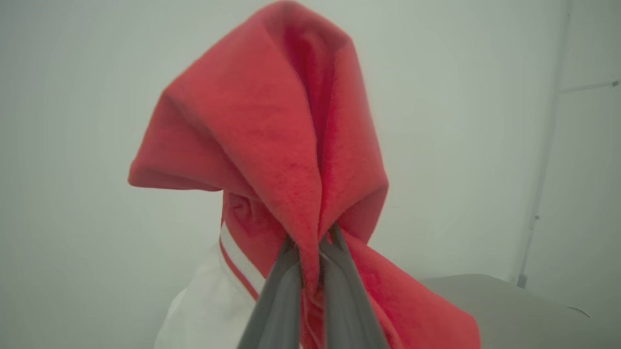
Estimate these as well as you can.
[INFO] estimated depth of the spot at [74, 85] (inches): 21.0
[INFO] closest between the spot at [98, 276] and the spot at [394, 112]: spot at [98, 276]
[INFO] measured depth of the spot at [109, 268] (inches): 24.8
[INFO] straight-line distance the spot at [394, 112] to the spot at [524, 38] (inches): 23.1
